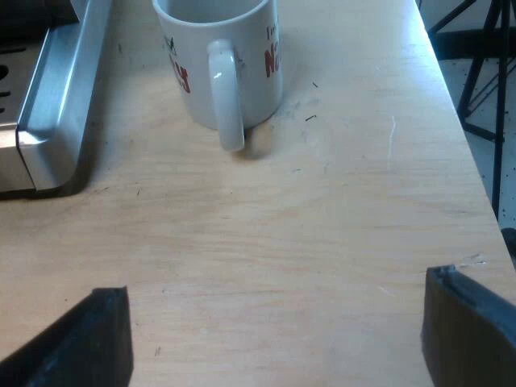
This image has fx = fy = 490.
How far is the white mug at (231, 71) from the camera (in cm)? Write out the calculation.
Real span ~ 7.6 cm
Edges: (176, 76), (281, 68)
Apparent span = sqrt((281 - 176)**2 + (76 - 68)**2) = 105 px
Distance from the camera = focal length * real span / apparent span = 490 * 7.6 / 105 = 35.5 cm
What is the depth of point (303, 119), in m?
0.380
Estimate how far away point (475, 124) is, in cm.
148.6
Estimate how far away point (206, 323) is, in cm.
29.2
